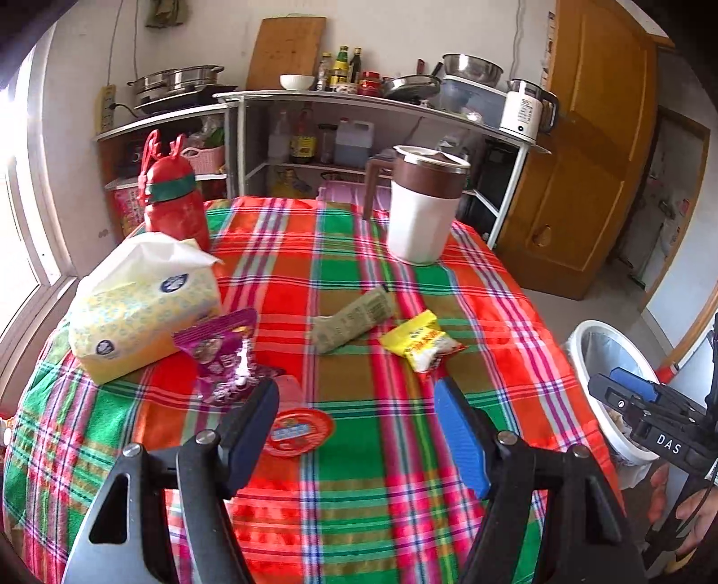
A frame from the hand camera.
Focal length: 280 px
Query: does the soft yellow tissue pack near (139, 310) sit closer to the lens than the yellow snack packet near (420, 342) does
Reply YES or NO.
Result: YES
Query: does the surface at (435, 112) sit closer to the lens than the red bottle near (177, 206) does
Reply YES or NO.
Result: NO
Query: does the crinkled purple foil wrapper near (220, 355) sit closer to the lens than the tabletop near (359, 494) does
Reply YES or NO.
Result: NO
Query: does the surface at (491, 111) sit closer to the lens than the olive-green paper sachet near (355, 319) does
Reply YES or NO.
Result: NO
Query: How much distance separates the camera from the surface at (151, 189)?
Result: 0.210 metres
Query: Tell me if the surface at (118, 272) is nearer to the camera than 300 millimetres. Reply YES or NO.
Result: YES
